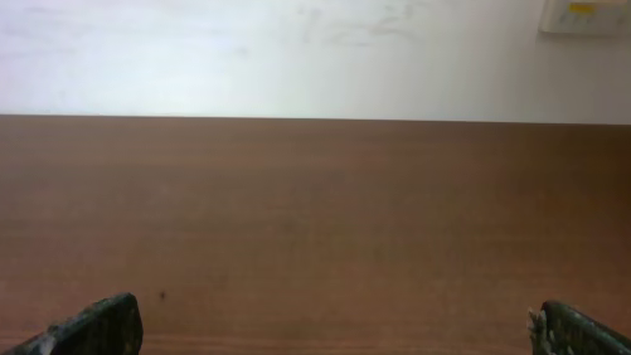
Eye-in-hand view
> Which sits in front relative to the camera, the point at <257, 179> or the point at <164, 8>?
the point at <257, 179>
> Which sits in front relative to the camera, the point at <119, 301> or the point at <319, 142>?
the point at <119, 301>
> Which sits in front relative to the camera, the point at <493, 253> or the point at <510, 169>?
the point at <493, 253>
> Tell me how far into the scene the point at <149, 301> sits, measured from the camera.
320 millimetres
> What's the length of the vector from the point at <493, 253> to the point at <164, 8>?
500 millimetres
